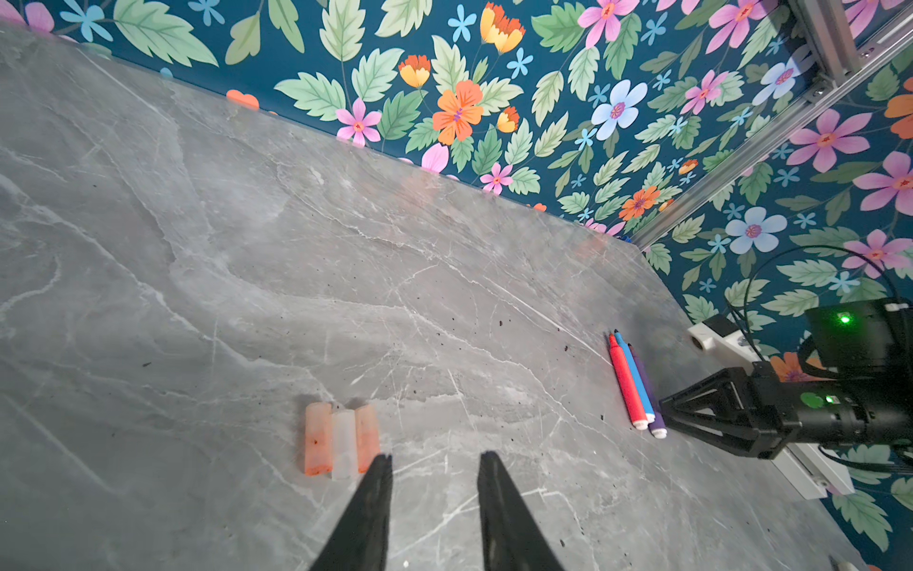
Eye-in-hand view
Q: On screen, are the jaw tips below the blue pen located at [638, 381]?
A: Yes.
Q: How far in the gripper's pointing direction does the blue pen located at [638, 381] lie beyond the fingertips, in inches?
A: To be level with the blue pen located at [638, 381], the gripper must still advance 9.5 inches.
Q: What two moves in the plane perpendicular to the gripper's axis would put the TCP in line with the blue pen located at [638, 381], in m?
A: The sideways and vertical offset from the gripper's axis to the blue pen located at [638, 381] is 0.253 meters right and 0.185 meters down.
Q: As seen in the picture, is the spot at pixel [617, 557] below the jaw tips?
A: Yes.
